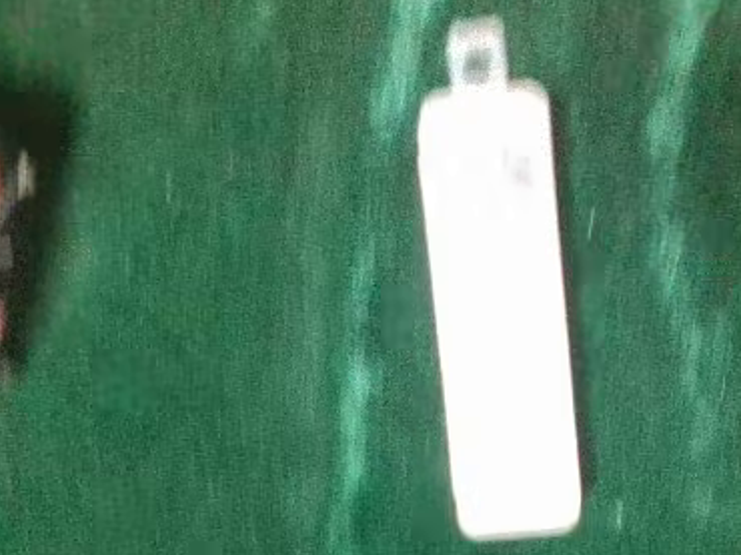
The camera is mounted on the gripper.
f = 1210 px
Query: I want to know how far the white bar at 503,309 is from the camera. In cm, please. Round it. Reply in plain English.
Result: The white bar at 503,309 is at a depth of 35 centimetres.
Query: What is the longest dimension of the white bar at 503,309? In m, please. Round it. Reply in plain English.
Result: From one end to the other, the white bar at 503,309 is roughly 0.15 metres.
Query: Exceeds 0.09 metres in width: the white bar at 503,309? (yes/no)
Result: no
